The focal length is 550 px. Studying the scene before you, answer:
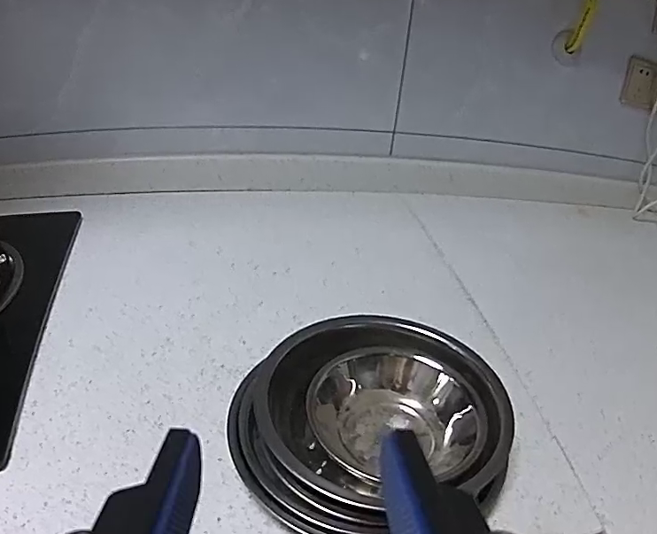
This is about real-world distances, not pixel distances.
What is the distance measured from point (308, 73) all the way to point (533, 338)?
42.2cm

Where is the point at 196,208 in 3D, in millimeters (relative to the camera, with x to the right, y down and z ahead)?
(-165, -74, 665)

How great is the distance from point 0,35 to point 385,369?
0.600 meters

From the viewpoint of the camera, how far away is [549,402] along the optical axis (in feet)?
1.447

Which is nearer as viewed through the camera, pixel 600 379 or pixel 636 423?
pixel 636 423

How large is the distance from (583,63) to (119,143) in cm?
68.5

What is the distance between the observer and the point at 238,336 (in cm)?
47.1

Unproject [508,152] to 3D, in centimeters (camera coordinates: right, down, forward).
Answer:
(27.7, -17.7, 79.1)

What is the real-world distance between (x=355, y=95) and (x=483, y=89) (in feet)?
0.622

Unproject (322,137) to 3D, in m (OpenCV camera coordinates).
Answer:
(-0.007, -0.175, 0.723)

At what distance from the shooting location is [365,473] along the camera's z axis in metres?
0.322

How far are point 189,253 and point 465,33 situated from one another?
0.467 metres

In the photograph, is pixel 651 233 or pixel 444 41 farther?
pixel 651 233

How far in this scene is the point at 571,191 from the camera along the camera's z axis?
834 millimetres

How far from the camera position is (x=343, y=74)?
2.229ft

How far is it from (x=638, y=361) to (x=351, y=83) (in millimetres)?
487

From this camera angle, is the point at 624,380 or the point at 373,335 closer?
the point at 373,335

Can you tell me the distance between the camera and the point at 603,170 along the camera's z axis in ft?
2.760

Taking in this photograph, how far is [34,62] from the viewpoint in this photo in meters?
0.576

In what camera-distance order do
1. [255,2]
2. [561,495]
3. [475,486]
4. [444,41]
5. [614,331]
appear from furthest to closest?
1. [444,41]
2. [255,2]
3. [614,331]
4. [561,495]
5. [475,486]

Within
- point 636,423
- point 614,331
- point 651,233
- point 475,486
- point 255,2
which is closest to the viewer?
point 475,486

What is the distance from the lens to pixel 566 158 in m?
0.815

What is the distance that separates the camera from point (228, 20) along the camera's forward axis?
2.001 ft
